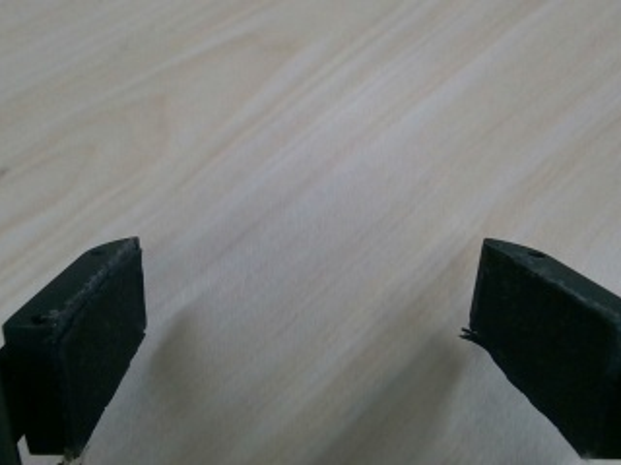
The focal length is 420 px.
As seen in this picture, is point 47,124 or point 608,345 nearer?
point 608,345

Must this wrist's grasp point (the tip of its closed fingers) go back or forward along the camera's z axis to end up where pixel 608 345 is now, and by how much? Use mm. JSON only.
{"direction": "back", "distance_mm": 45}

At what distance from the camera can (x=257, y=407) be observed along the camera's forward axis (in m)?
0.10

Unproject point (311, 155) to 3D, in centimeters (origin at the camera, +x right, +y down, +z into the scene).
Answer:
(0.0, -2.5, 13.7)

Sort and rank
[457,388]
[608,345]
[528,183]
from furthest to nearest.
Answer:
1. [528,183]
2. [457,388]
3. [608,345]

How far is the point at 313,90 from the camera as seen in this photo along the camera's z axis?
150mm

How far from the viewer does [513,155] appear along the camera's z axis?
14.1 cm

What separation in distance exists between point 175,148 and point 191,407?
0.266 ft

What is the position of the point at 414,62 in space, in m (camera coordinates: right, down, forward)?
(0.038, -0.062, 0.158)

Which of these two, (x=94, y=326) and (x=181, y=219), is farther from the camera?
(x=181, y=219)

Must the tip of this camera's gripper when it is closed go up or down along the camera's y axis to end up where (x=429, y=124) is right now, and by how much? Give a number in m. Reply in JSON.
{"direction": "up", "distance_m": 0.044}

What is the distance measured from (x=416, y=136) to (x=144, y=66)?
0.10m

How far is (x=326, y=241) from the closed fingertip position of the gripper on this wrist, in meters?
0.01

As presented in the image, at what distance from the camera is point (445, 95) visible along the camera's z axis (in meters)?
0.15

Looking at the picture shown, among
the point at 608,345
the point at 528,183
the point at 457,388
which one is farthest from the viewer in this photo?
the point at 528,183

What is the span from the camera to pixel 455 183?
0.14m

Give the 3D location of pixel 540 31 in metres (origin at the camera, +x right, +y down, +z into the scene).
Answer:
(0.087, -0.077, 0.169)

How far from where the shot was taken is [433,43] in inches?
6.45

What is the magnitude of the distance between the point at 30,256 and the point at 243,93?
87 millimetres

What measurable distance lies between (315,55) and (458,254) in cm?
9.0

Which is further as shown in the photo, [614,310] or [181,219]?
[181,219]

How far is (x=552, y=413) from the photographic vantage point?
0.08 m

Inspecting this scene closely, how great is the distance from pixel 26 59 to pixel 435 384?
0.597 ft

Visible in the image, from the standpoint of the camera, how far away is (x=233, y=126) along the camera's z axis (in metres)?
0.14

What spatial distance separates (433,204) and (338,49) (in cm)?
7.3

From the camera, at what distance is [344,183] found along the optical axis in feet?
0.44

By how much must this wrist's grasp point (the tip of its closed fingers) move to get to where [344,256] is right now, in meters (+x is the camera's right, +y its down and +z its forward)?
(0.010, -0.001, 0.008)
